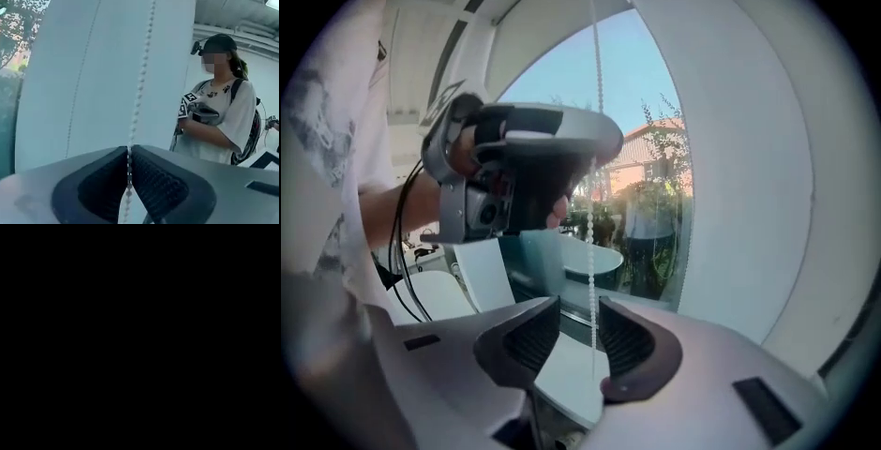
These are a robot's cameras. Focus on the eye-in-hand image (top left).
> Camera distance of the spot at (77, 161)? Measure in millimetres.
roughly 78 millimetres
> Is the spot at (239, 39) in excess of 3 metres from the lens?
no
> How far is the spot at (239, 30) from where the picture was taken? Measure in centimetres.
roughly 180.4 centimetres
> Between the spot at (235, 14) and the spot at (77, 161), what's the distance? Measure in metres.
roughly 3.002 metres
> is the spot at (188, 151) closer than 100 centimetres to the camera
yes
